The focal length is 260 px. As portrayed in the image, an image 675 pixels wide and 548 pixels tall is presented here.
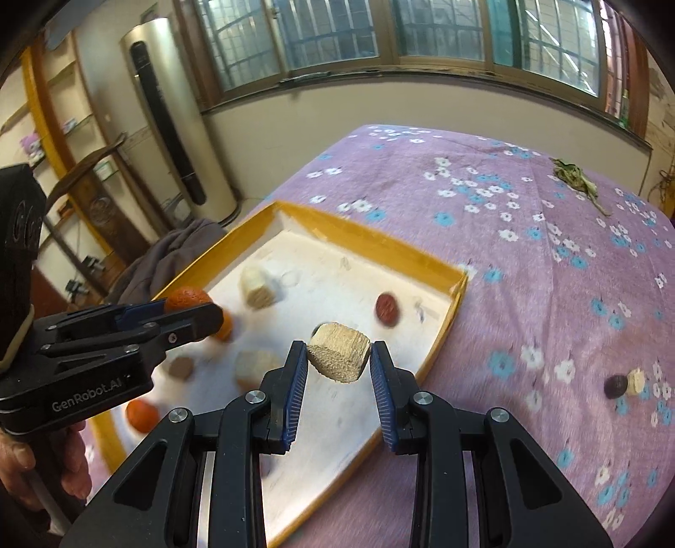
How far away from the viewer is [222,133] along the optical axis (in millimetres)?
1521

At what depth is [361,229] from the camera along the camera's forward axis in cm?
23.5

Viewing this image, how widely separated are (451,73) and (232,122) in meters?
1.383

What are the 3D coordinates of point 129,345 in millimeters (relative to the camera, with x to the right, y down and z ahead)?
(-81, 25, 76)

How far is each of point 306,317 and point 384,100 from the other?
1.184 meters

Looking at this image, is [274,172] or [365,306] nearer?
[365,306]

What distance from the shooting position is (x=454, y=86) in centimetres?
77.9

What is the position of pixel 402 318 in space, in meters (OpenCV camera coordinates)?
(0.056, 0.032, 0.211)

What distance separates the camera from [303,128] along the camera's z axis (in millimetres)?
1286

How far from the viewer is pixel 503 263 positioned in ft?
0.746

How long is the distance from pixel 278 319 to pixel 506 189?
1.193ft

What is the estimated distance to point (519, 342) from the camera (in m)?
0.165

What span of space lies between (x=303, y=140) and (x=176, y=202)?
1121 millimetres

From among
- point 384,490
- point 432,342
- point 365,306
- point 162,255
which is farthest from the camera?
point 162,255

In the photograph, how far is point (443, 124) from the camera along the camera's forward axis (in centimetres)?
94.0

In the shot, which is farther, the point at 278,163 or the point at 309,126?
the point at 278,163

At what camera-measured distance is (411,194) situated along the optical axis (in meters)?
0.332

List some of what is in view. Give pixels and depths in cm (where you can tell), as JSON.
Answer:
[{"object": "pale sugarcane-like chunk", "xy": [340, 358], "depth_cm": 10.6}, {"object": "dark round fruit", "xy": [615, 386]}, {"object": "red date", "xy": [387, 310], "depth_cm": 20.4}, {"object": "small pale chunk", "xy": [636, 382]}]
